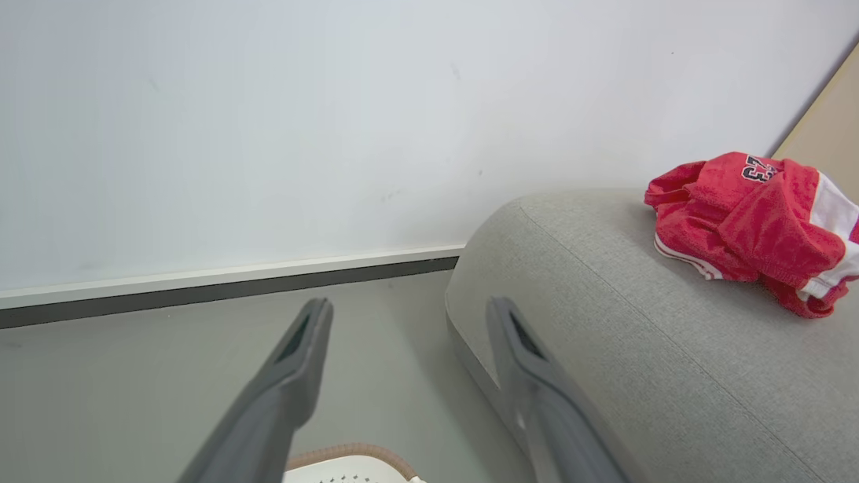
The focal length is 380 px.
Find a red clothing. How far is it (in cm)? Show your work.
Position in the image: (761, 223)
Edge pixels: (747, 280), (793, 162)
Span in pixels = √((793 − 747)² + (280 − 162)²) = 127 px
Actual span ≈ 13.3 cm
Distance from the camera = focal length × actual span / span in pixels = 380 × 13.3 / 127 = 39.8 cm
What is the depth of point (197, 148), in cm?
53.1
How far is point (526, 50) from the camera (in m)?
0.650
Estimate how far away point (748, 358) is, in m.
0.355
